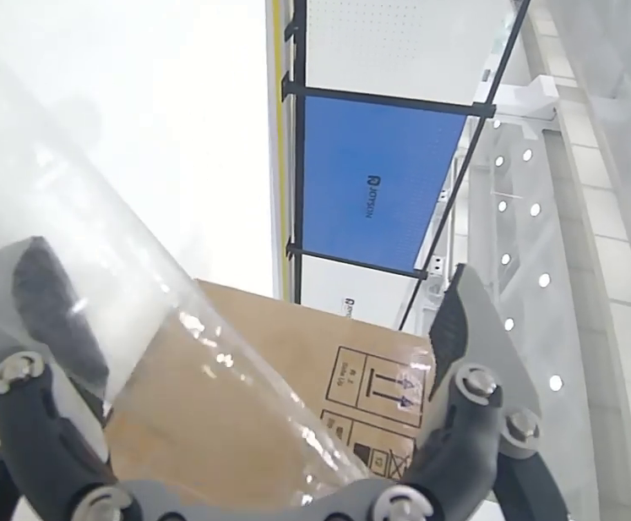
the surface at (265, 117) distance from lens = 2.1 m
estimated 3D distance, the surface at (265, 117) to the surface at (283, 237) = 1.2 m
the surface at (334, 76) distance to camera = 2.2 m
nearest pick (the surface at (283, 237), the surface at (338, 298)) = the surface at (283, 237)
